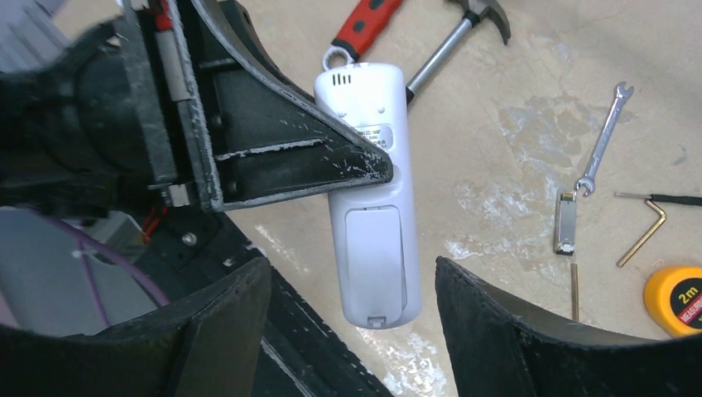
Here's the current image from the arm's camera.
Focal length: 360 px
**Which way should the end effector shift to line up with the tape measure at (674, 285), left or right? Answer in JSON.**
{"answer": "right"}

